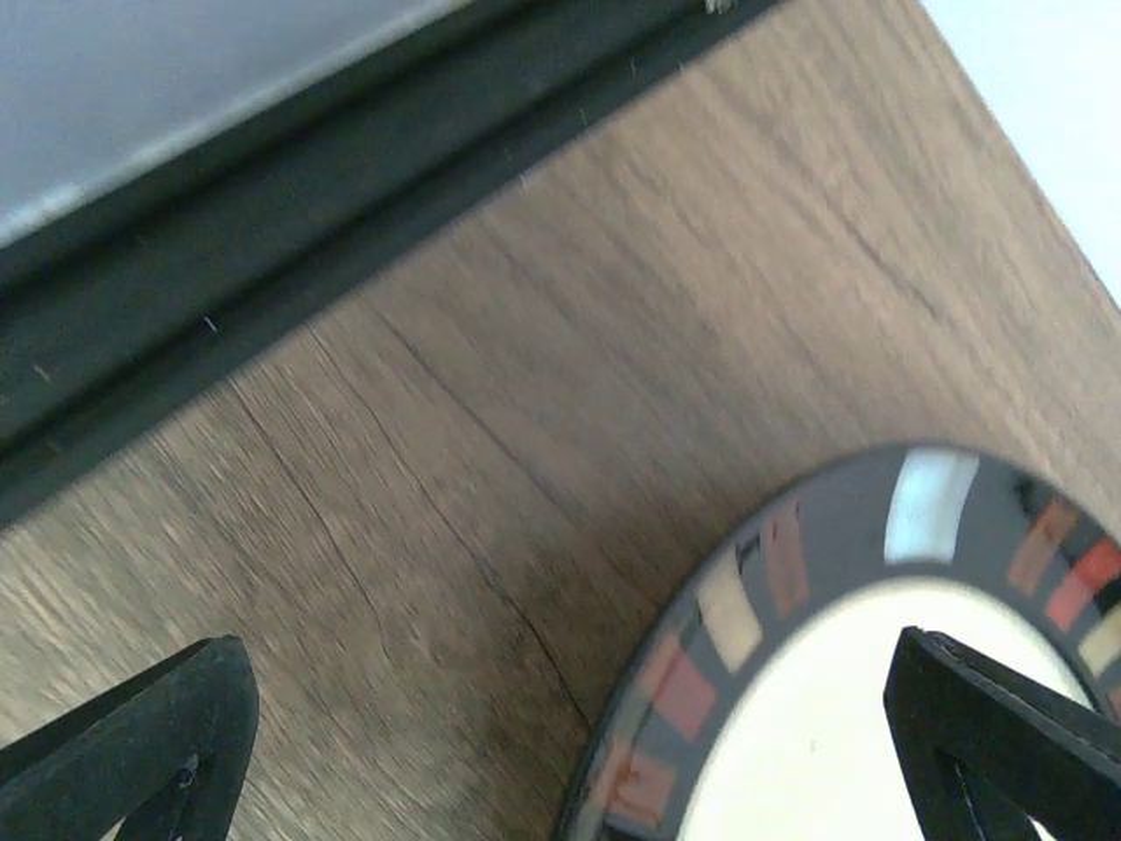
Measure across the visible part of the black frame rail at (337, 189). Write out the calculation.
Real span ≈ 4.5 cm
Edges: (278, 101), (388, 264)
Span in the image = √((388 − 278)² + (264 − 101)²) = 197 px
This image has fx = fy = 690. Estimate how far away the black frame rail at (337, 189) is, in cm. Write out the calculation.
Depth = focal length × real span / span in the image = 690 × 4.5 / 197 = 15.8 cm
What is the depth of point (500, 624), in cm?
15.5
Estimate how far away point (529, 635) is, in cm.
15.7
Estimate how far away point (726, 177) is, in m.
0.204
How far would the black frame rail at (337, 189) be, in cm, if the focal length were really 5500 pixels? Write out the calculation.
Depth = focal length × real span / span in the image = 5500 × 4.5 / 197 = 125.6 cm
